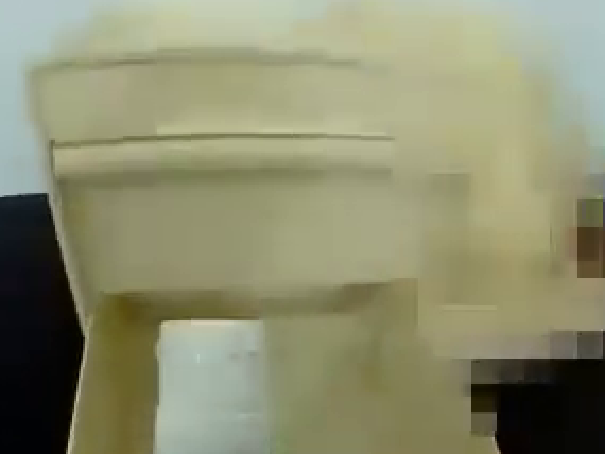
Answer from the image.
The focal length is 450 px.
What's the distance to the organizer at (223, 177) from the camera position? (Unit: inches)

Roughly 4.7 in.

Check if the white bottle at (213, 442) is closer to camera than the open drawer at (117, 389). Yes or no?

yes

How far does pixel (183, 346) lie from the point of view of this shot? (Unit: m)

Looks like 0.115 m.

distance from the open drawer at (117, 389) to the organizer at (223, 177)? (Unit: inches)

They're about 3.0 in apart.

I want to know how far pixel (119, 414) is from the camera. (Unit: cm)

I'd estimate 12.4 cm.

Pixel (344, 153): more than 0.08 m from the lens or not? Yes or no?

yes

